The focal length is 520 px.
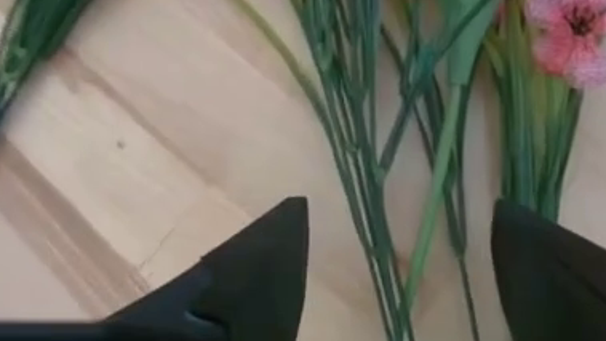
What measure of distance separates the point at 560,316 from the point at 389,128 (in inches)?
5.23

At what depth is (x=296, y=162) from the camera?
0.210 m

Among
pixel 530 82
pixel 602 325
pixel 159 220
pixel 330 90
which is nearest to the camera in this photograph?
pixel 602 325

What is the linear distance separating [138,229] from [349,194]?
8.9 cm

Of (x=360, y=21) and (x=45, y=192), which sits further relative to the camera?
(x=45, y=192)

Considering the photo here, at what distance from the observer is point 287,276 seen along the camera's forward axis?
0.085 metres

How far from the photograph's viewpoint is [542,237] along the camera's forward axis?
8.2cm

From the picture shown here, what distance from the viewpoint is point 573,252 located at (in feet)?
0.251

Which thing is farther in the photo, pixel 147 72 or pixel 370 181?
pixel 147 72

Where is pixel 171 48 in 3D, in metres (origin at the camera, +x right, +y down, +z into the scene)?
(-0.057, -0.053, 0.228)

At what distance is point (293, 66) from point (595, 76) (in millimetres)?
114

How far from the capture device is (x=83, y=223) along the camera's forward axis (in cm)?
22.7

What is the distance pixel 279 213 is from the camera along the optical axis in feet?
0.314

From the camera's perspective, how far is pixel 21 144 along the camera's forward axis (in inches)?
9.36

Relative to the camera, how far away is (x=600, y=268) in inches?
2.80

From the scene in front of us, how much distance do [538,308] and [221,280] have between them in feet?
0.167

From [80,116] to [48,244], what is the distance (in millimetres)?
55

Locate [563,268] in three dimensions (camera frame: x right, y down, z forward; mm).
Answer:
(38, 14, 73)

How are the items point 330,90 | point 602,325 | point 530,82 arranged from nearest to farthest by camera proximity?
point 602,325 → point 530,82 → point 330,90

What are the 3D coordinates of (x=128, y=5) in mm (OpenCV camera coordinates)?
(-78, -74, 235)

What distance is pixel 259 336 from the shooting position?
0.072 m
